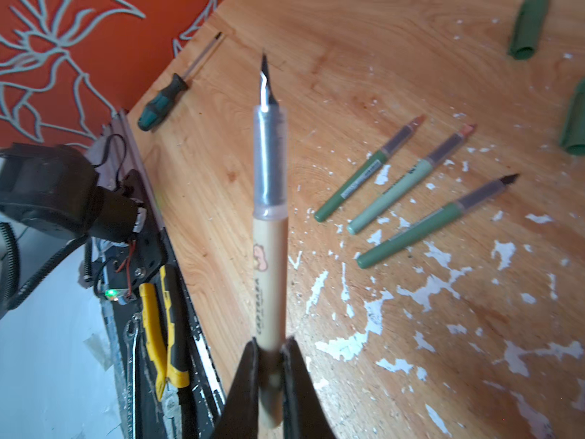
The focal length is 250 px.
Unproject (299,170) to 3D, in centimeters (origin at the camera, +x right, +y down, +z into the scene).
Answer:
(0.6, -5.0, 26.7)

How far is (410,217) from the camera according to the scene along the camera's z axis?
8.22 inches

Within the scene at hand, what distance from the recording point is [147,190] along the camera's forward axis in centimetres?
37.8

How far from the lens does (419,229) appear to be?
199 millimetres

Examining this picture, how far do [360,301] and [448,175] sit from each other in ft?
0.386

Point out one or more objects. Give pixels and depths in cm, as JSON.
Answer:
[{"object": "tan pen", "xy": [270, 227], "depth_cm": 7.9}]

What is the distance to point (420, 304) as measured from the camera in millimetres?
187

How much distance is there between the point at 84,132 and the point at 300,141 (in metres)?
0.541

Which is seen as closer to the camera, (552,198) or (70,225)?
(552,198)

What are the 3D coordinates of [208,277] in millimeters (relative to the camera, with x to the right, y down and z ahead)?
(-96, 61, 272)

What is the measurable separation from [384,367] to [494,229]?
0.119 metres

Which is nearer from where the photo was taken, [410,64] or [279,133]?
[279,133]

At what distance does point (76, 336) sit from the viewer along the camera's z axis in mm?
335

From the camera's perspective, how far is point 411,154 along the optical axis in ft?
0.737

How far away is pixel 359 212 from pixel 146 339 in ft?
0.863

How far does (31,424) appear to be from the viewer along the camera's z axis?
1.044ft

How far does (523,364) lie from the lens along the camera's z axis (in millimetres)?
159

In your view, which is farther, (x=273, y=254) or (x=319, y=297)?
(x=319, y=297)
